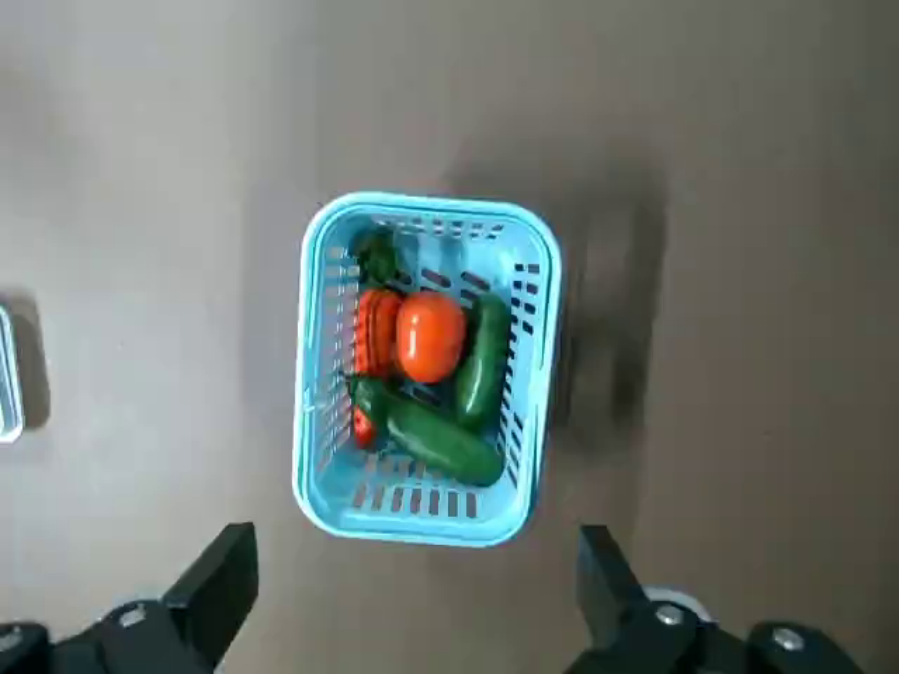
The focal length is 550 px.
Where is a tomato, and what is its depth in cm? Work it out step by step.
Pixel: (429, 337)
Edges: (428, 384), (433, 293)
Apparent span = √((433 − 428)² + (384 − 293)²) = 91 px
True span ≈ 8.7 cm
Distance = focal length × true span ÷ apparent span = 550 × 8.7 ÷ 91 = 52.6 cm
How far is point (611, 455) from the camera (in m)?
0.594
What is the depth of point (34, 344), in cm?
57.4
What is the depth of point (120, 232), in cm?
55.7
